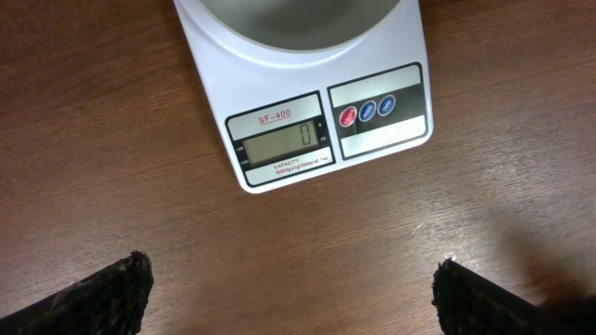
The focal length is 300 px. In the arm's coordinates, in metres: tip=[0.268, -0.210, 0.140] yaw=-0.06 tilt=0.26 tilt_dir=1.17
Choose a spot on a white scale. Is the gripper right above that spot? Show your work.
White scale: at (319, 111)
Going straight down, the gripper lands at: (281, 176)
Error right in the picture ≈ 0.027 m
Error up in the picture ≈ 0.049 m
Picture right, in the arm's axes = (cos(yaw), sin(yaw)) = (cos(-0.06), sin(-0.06)) = (0.998, -0.060)
Picture up, in the arm's axes = (-sin(yaw), cos(yaw)) = (0.060, 0.998)
Move = error right · picture right + error up · picture up = 0.027 · (0.998, -0.060) + 0.049 · (0.060, 0.998) = (0.030, 0.047) m
New position = tip + move = (0.268, -0.210) + (0.030, 0.047) = (0.298, -0.163) m
Distance to move = √(0.030² + 0.047²) = 0.056 m
Lined up (within 0.02 m)? 0.056 ≥ 0.02, so no
